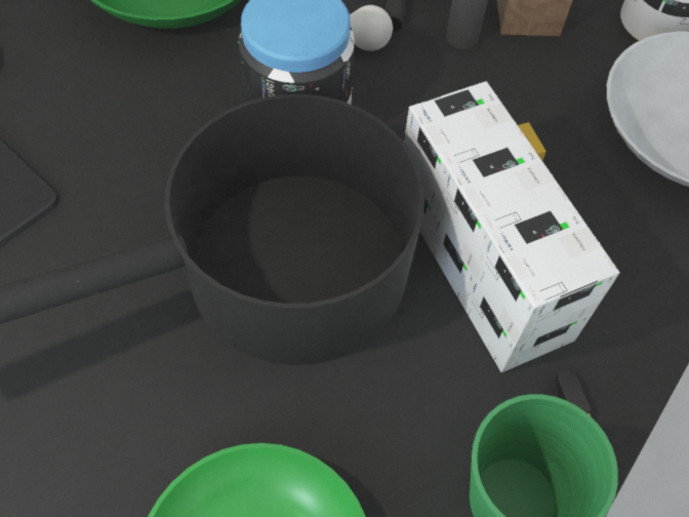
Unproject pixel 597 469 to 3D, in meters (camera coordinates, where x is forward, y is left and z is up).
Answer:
(0.470, -0.149, -0.124)

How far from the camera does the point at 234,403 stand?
0.555m

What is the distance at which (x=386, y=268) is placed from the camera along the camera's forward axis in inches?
23.92

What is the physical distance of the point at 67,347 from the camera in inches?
22.55

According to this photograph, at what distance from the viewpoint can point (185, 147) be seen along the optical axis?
1.791 feet

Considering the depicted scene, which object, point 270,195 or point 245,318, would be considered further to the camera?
point 270,195

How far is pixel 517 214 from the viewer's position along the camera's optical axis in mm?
515

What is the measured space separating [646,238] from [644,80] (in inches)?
6.14

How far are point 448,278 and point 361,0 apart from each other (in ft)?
1.004

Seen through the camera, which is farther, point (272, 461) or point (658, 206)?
point (658, 206)

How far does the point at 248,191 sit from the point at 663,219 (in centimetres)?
33.4

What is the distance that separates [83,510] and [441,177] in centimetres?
31.9

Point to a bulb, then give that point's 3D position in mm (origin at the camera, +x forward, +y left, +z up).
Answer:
(370, 28), at (694, -23, 199)

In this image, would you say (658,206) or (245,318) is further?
(658,206)

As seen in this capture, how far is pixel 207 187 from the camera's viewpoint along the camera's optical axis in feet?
1.965

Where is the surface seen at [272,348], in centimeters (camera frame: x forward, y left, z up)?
(54.7, 4.9, -6.1)

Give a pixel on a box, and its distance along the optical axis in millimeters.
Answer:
(503,228), 510 millimeters

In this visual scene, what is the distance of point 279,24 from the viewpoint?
0.570 metres

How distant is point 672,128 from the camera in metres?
0.685
